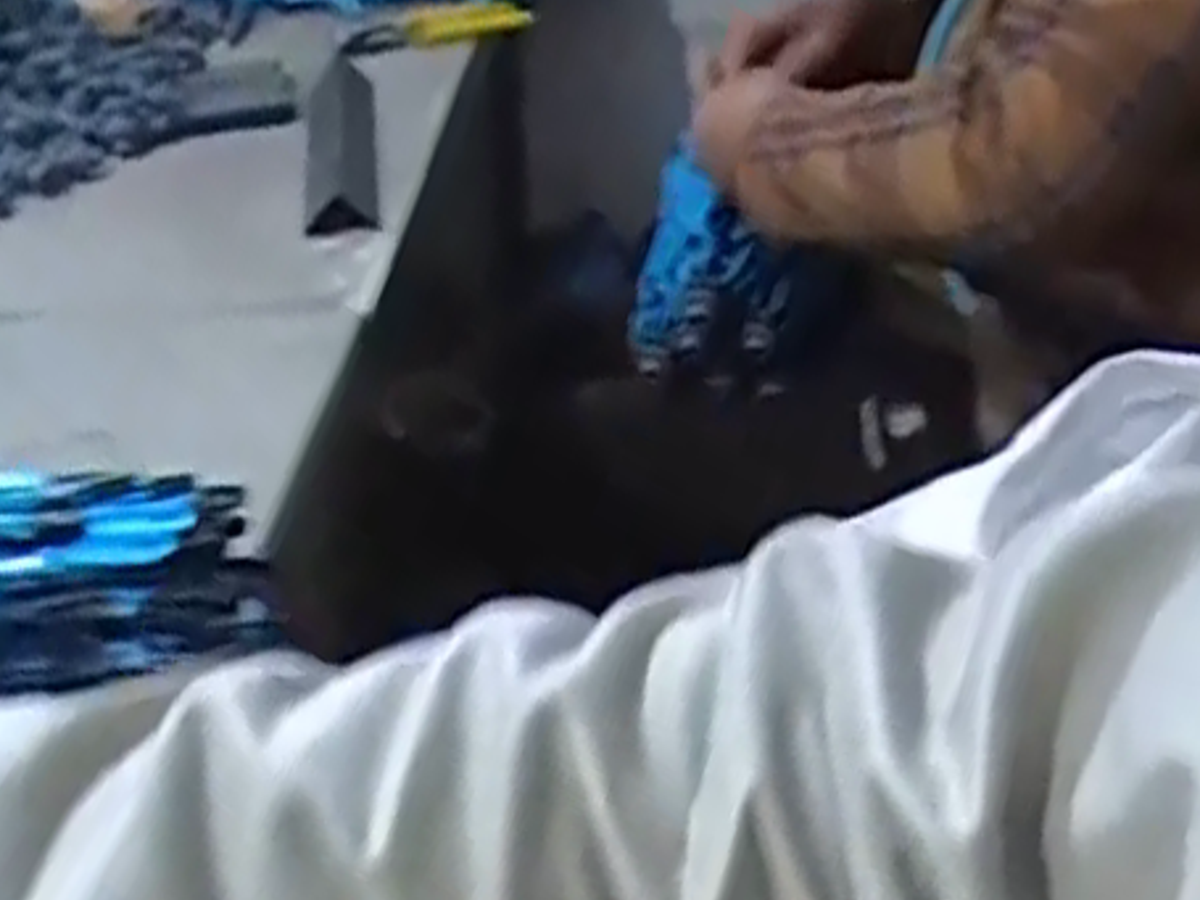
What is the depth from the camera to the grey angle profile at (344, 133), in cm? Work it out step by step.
Opposite edges: (338, 53), (342, 232)
Physical size across the view: about 11.4 cm
Size in pixels = sqrt((342 - 338)^2 + (232 - 53)^2) = 179 px
Focal length: about 1660 px
Depth = focal length * physical size / size in pixels = 1660 * 11.4 / 179 = 105.7 cm
